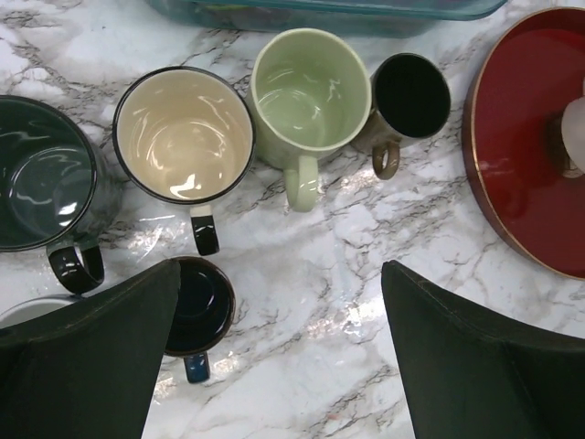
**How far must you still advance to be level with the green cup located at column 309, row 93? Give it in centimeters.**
Roughly 22.3cm.

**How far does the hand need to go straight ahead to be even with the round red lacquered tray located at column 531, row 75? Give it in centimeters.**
Estimated 30.5cm.

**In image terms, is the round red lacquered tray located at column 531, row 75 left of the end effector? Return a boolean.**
False

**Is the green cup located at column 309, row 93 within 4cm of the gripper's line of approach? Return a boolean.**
False

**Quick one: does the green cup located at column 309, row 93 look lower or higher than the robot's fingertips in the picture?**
In the picture, the green cup located at column 309, row 93 appears higher than the robot's fingertips.

